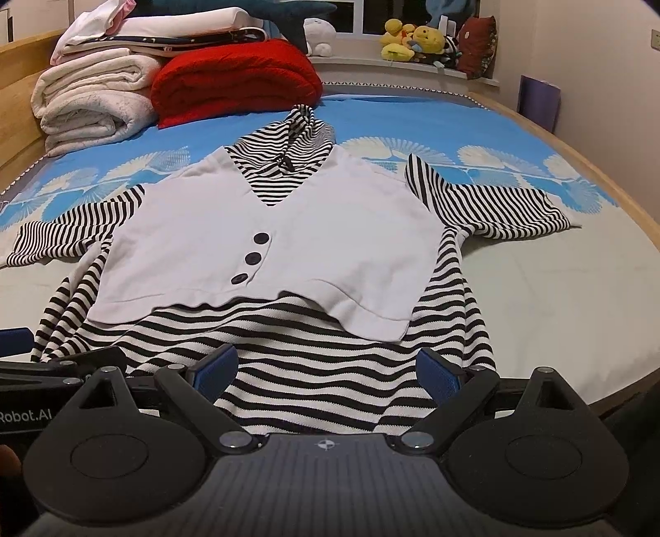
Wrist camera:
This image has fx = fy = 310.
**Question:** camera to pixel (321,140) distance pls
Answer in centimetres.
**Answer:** About 60.1 cm.

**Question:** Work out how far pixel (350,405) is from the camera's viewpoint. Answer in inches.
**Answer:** About 9.3 in.

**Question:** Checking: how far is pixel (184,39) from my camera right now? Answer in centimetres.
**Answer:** 73.2 cm.

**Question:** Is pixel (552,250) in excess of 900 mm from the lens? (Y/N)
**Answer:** N

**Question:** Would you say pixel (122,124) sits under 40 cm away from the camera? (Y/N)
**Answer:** N

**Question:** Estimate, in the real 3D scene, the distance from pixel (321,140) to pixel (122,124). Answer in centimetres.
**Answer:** That's roughly 77.4 cm.

